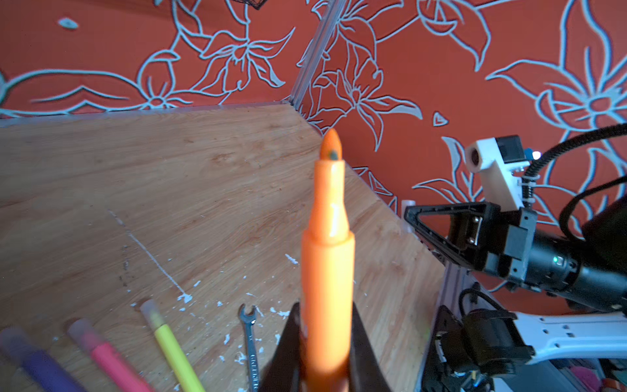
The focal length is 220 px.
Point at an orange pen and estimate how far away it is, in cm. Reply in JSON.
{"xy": [327, 252], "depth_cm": 5.7}
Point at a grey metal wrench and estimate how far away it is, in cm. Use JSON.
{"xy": [249, 319], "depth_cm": 32.4}
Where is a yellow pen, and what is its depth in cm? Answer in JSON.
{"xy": [175, 355], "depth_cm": 25.9}
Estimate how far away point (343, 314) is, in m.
0.063
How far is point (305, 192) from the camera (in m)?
0.549
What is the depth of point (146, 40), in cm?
41.2
